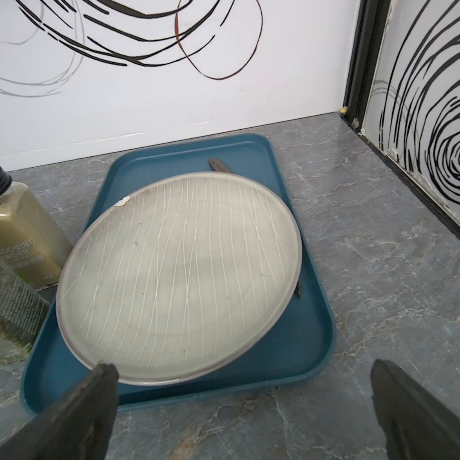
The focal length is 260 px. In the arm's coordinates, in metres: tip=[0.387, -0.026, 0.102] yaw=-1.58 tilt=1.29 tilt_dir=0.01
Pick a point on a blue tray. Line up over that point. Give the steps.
Blue tray: pixel (292, 350)
Where the gripper would land: (255, 438)
Offset right in the picture ≈ 0.028 m
Offset up in the picture ≈ 0.046 m
Picture right, in the arm's axes = (cos(yaw), sin(yaw)) = (cos(-1.58), sin(-1.58)) = (-0.009, -1.000)
Picture up, in the arm's axes = (-sin(yaw), cos(yaw)) = (1.000, -0.009)
Move = offset right · picture right + offset up · picture up = 0.028 · (-0.009, -1.000) + 0.046 · (1.000, -0.009) = (0.046, -0.028) m
New position = tip + move = (0.387, -0.026) + (0.046, -0.028) = (0.433, -0.054) m
Distance to move = √(0.046² + (-0.028)²) = 0.054 m
Lined up already (within 0.02 m)? 0.054 ≥ 0.02, so no
